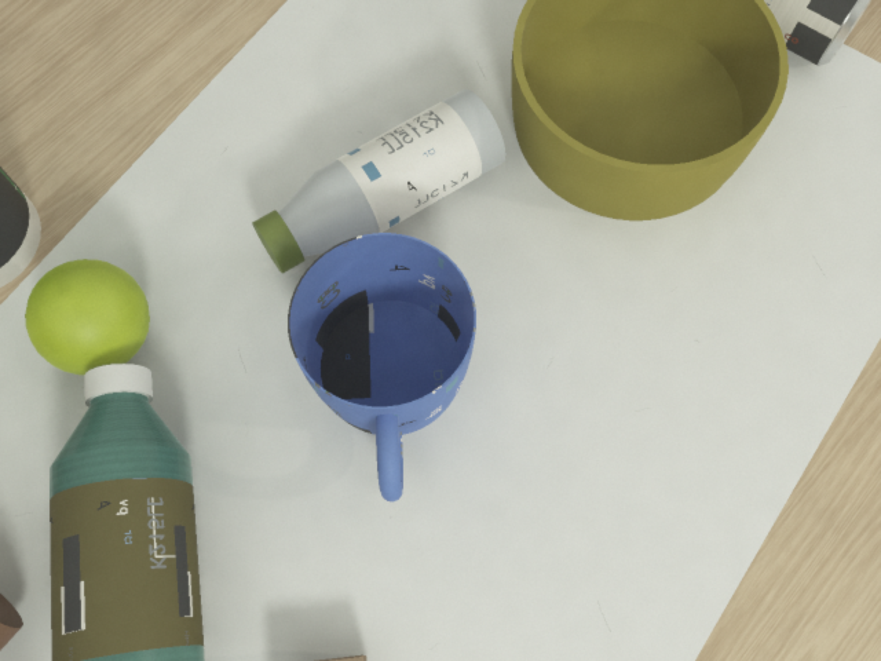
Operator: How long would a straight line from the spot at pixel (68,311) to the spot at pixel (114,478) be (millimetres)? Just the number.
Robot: 84
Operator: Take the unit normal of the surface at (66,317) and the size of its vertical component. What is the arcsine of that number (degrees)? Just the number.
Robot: 68
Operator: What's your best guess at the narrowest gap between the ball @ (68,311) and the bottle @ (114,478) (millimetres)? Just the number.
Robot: 5
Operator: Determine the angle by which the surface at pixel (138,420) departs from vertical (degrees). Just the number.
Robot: 41
